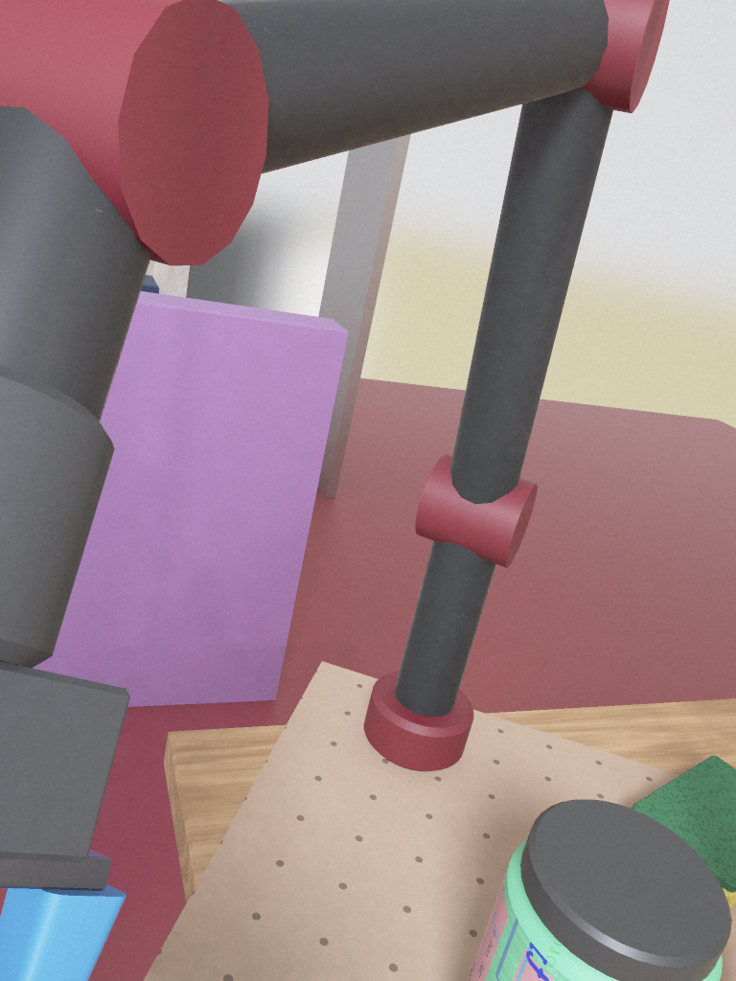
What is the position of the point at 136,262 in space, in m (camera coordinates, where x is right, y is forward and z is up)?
(-0.047, 0.164, 0.046)

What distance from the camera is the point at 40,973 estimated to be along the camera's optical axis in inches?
5.64

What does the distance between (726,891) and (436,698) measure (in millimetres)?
192

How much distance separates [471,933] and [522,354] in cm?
29.6

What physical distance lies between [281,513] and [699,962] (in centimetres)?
150.8

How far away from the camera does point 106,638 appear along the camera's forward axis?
5.651 ft

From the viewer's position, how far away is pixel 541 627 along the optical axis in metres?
2.56

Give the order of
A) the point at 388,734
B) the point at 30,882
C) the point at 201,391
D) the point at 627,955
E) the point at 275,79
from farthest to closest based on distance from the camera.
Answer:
the point at 201,391
the point at 388,734
the point at 627,955
the point at 275,79
the point at 30,882

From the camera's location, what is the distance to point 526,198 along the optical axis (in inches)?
14.62

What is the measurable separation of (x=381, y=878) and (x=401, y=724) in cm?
9.7

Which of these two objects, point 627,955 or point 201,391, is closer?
point 627,955

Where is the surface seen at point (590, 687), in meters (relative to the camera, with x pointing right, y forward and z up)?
(0.633, 2.295, -0.560)

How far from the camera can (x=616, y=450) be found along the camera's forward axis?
4.78 meters

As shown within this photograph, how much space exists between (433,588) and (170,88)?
1.214 ft

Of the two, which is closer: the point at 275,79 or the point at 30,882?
the point at 30,882

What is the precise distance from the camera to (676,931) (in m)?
0.27

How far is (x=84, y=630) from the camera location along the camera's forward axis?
5.570ft

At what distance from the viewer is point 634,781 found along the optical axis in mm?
555

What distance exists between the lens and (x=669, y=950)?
0.26m

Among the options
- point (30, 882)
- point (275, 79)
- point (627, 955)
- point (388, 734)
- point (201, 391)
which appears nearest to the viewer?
point (30, 882)

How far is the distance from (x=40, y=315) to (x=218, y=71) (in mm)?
66

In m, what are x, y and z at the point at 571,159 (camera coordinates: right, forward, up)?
(0.090, 0.358, 0.147)
